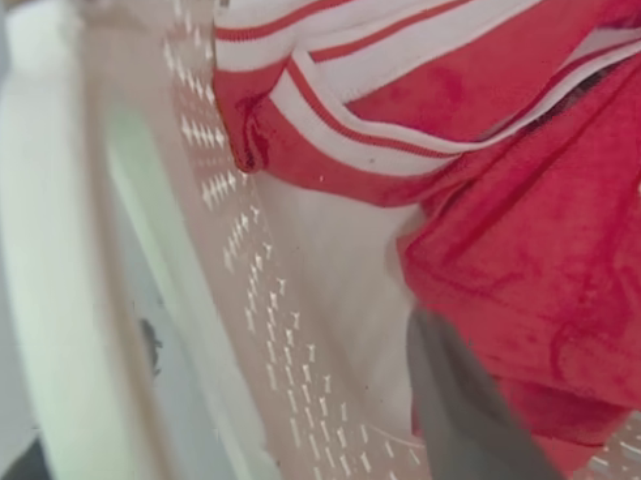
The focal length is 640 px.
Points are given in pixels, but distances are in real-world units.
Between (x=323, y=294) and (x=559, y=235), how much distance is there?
79 millimetres

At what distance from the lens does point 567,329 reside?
208mm

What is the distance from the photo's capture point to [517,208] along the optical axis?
0.673ft

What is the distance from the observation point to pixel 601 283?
0.204 metres

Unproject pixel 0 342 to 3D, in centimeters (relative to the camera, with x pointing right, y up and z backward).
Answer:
(-11.8, -3.8, -23.0)

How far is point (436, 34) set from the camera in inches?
8.10

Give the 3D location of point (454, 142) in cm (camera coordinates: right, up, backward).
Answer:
(4.3, 3.1, -20.9)

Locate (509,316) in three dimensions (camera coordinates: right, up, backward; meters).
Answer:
(0.062, -0.025, -0.211)

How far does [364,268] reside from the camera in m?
0.226

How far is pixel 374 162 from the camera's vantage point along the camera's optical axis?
21.4 cm

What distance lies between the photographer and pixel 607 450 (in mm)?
216

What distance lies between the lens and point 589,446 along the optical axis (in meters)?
0.212

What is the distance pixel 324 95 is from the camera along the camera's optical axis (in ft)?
0.679
